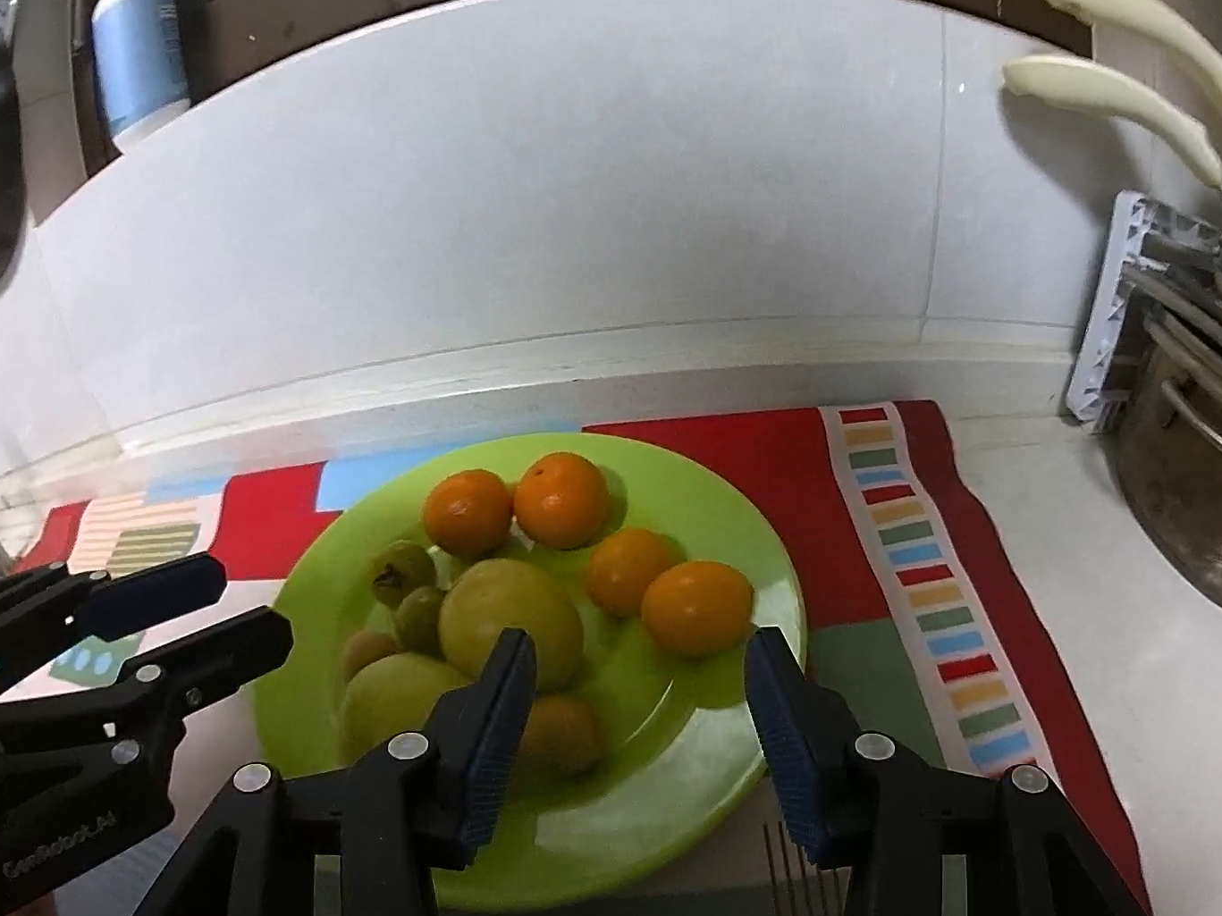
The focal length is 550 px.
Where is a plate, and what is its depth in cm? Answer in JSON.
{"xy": [684, 754], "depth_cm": 15.6}
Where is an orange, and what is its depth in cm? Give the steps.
Pixel: (560, 500)
Edge pixels: (533, 539), (590, 463)
Span in pixels = √((590 - 533)² + (539 - 463)²) = 95 px
True span ≈ 4.0 cm
Distance = focal length · true span / span in pixels = 550 · 4.0 / 95 = 23.2 cm
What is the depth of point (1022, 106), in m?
0.190
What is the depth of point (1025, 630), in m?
0.187
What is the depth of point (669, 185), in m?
0.233
